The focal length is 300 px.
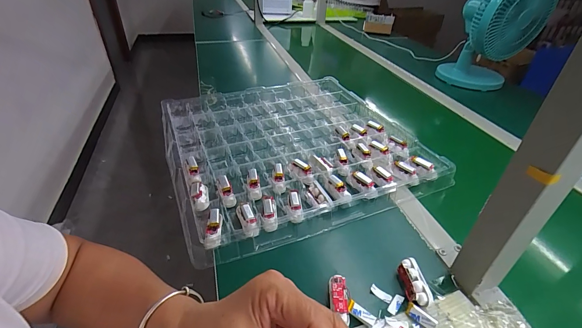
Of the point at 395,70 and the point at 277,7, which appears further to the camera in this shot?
the point at 277,7

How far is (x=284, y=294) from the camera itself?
0.201 m

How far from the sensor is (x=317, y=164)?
1.768 ft

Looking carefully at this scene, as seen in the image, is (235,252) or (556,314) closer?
(235,252)

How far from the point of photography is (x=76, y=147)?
5.732 ft

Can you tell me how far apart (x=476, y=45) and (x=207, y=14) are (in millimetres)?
1435

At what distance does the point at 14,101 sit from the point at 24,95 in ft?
0.197

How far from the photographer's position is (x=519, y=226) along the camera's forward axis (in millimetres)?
301

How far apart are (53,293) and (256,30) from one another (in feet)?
4.873

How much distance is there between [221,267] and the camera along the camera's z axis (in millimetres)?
391

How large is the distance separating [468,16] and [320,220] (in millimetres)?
828

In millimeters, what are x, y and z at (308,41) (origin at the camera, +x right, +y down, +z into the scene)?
(108, -745, 1797)

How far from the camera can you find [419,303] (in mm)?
348

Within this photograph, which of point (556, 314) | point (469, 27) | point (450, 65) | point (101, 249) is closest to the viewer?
point (101, 249)

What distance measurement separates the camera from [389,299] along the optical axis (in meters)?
0.361

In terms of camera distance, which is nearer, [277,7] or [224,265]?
[224,265]

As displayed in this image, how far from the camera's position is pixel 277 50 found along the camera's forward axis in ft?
3.976

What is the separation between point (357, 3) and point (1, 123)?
2.295 metres

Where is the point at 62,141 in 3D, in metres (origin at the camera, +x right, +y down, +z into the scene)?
(-1.337, -0.132, 1.739)

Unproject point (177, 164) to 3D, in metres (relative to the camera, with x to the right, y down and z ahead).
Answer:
(-0.195, 0.000, 0.509)

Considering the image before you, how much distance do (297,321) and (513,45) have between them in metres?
1.031

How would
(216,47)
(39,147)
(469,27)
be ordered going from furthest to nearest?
(39,147) → (216,47) → (469,27)

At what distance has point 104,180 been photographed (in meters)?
1.629
